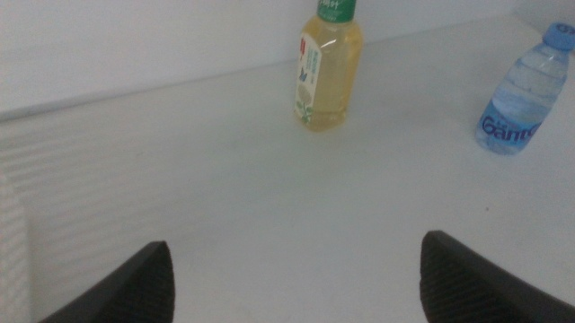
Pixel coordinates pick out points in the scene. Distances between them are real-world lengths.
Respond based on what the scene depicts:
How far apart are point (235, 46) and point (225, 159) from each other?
18.5 centimetres

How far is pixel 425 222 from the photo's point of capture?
1.467 ft

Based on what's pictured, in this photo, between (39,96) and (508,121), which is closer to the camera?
(508,121)

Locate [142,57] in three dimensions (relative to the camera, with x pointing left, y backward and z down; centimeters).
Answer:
(19.2, -54.2, -13.7)

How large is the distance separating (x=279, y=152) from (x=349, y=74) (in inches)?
5.03

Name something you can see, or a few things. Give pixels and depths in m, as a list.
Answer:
- yellow bottle (328, 66): 0.461 m

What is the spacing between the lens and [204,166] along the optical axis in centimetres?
48.8

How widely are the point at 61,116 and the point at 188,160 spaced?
7.44 inches

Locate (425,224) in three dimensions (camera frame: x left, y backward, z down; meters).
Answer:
(-0.151, -0.446, 0.069)

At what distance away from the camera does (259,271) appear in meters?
0.398

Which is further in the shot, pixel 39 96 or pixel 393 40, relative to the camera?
pixel 393 40

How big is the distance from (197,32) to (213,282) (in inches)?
13.11

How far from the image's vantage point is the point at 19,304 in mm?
332

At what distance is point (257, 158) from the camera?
50.2 cm

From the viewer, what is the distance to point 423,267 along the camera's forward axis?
0.383 feet

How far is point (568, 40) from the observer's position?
1.356 feet

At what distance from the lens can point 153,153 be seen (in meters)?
0.499

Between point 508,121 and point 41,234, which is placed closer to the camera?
point 41,234
